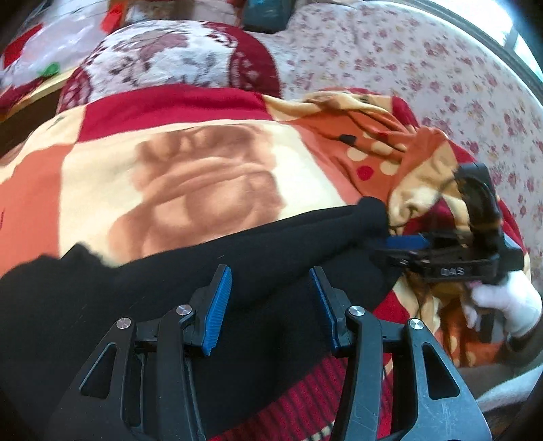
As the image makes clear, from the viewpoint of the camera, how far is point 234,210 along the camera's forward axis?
0.603ft

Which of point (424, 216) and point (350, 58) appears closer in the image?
point (424, 216)

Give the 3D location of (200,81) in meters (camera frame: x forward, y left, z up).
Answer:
(0.335, 0.137, 0.283)

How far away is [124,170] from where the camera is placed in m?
0.162

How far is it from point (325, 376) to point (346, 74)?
22.60 inches

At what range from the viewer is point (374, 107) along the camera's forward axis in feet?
0.976

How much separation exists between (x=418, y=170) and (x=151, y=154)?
366 mm

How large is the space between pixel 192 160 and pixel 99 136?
0.139 metres

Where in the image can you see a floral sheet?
(424,68)

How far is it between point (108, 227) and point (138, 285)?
0.070 meters

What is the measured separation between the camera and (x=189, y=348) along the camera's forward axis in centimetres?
6.3

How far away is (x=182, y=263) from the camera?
0.125 m

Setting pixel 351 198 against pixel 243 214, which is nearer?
pixel 243 214

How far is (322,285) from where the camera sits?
9.8 cm

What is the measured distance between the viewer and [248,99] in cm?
32.4

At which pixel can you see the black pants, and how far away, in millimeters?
[190, 281], 119 millimeters

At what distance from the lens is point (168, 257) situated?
0.126 m

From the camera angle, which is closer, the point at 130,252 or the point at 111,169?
the point at 130,252

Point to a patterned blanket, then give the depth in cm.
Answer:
(190, 152), 20.0 cm

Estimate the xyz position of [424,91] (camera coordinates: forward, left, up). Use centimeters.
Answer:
(28.8, -33.4, 28.0)
